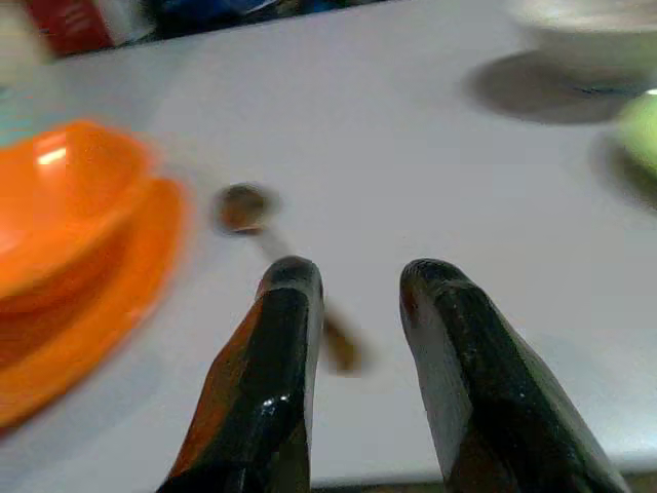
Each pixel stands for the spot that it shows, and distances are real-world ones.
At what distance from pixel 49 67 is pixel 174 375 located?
0.773 meters

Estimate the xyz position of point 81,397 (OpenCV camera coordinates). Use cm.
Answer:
(-12.7, 7.9, 21.2)

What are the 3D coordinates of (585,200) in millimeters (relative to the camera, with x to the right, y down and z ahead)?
(161, -26, 262)

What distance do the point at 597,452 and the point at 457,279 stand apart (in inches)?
1.49

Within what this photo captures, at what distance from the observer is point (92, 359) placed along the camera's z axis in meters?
0.212

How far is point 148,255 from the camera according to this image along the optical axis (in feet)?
0.878

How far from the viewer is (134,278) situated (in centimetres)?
25.6

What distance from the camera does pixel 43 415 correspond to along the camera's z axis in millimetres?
208

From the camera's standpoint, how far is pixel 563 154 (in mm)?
299

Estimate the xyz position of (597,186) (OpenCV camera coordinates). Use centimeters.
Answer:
(17.3, -3.6, 27.0)

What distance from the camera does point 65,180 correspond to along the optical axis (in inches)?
12.06

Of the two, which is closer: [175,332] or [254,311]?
[254,311]

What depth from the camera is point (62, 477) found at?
0.186 meters

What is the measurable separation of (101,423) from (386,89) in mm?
365

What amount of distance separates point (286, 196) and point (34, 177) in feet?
0.607

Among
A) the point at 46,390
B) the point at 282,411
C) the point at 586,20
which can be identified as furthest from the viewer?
the point at 586,20

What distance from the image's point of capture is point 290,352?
0.065 meters

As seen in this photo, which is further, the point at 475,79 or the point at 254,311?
the point at 475,79

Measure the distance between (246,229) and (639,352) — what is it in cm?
22.9

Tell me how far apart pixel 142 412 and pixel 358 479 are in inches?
4.30

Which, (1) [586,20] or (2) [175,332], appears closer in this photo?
(2) [175,332]

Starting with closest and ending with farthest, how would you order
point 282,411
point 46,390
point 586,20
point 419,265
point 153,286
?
point 282,411 < point 419,265 < point 46,390 < point 153,286 < point 586,20

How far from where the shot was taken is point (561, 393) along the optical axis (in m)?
0.062
